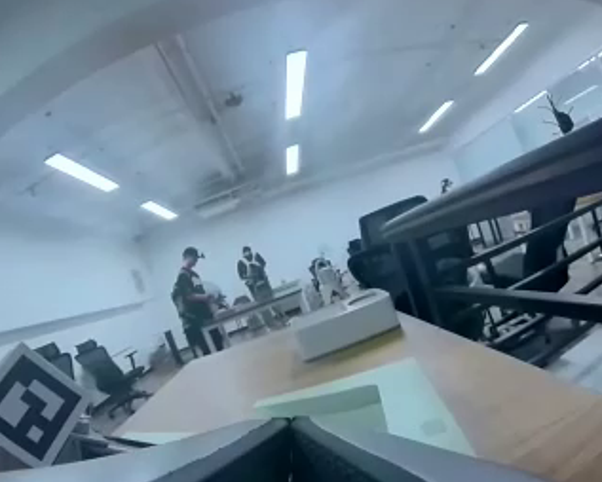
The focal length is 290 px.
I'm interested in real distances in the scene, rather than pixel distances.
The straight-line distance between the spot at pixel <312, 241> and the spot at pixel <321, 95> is 2.42 m.
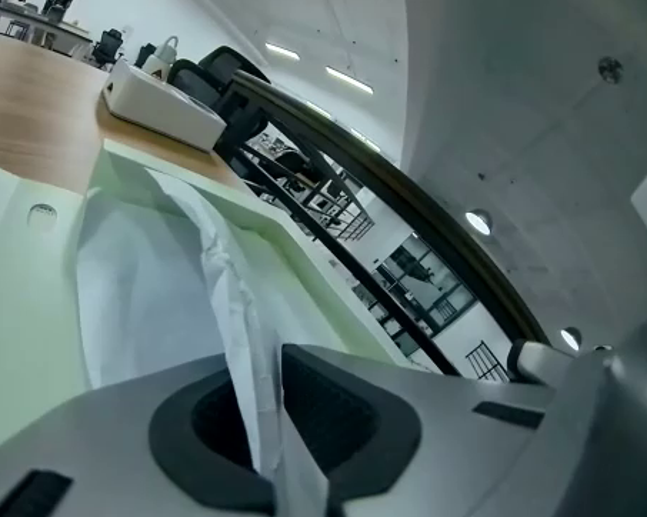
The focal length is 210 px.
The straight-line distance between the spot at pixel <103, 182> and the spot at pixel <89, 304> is 0.10 m.
